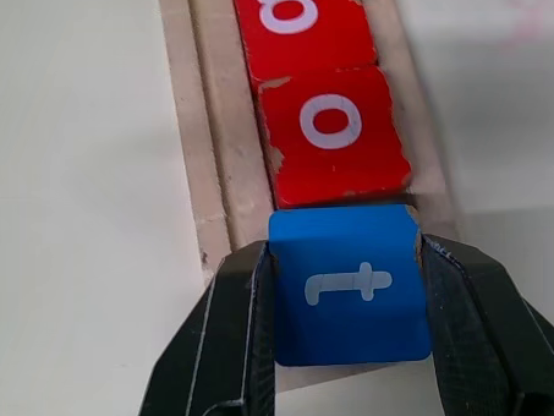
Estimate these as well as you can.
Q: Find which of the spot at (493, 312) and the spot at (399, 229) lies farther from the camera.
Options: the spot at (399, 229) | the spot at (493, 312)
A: the spot at (399, 229)
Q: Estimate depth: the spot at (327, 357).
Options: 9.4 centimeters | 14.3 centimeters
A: 9.4 centimeters
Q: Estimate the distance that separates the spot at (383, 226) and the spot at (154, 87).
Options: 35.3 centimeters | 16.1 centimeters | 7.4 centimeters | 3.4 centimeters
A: 7.4 centimeters
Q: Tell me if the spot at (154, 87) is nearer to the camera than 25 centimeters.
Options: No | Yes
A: Yes
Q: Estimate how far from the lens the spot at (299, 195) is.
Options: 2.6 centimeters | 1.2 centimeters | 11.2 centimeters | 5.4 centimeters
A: 11.2 centimeters
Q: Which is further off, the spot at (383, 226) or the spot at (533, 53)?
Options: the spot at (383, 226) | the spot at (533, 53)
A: the spot at (533, 53)
